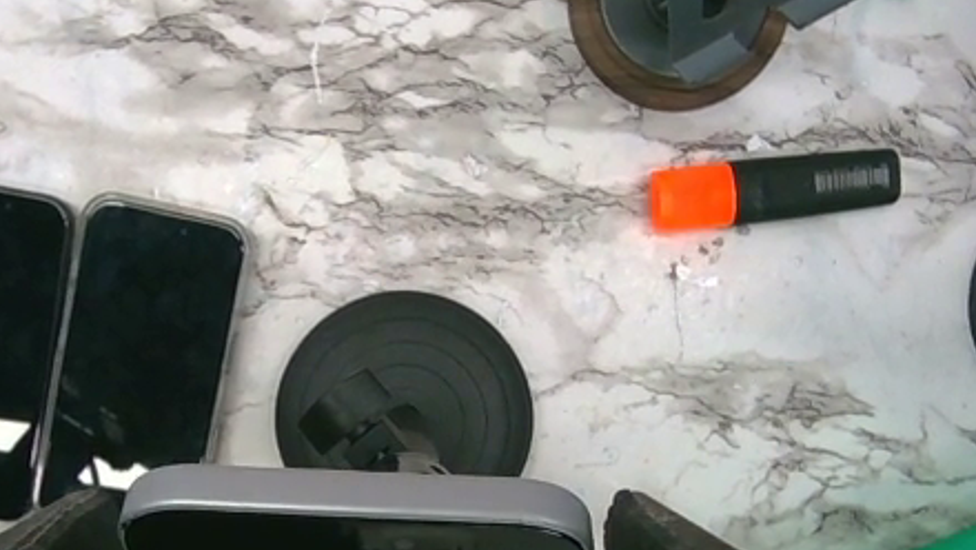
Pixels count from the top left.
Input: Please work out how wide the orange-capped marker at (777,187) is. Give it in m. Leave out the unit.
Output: 0.025
